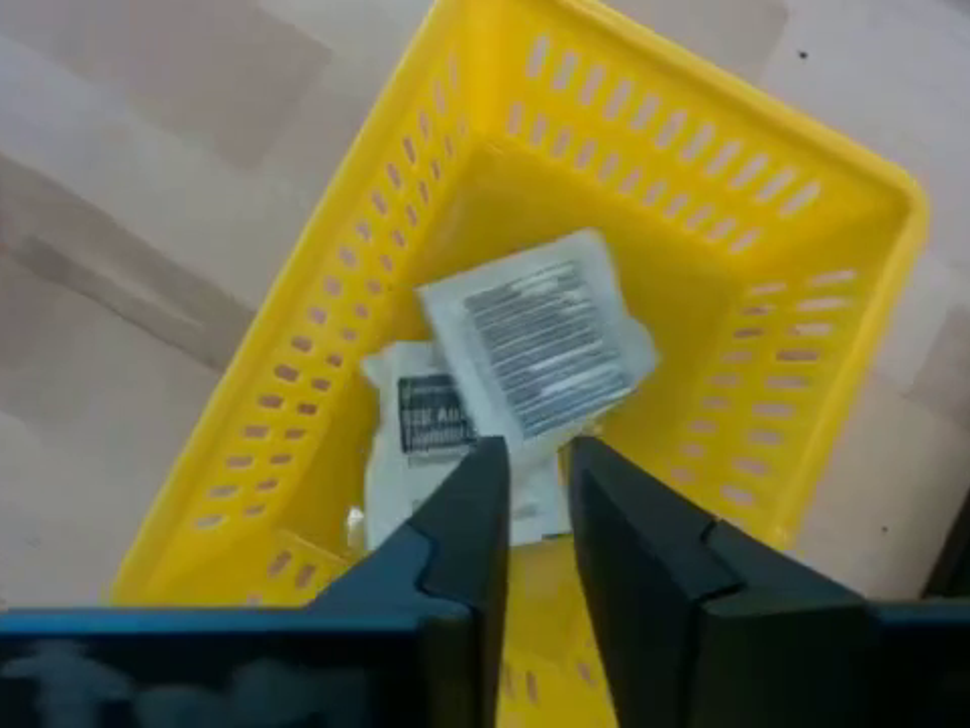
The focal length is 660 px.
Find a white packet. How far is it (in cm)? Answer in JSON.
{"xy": [548, 350], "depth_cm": 17.2}
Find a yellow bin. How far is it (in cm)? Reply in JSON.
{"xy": [554, 128], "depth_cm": 17.2}
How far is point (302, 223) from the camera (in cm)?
18.4
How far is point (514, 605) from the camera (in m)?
0.180
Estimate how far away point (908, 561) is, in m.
0.194
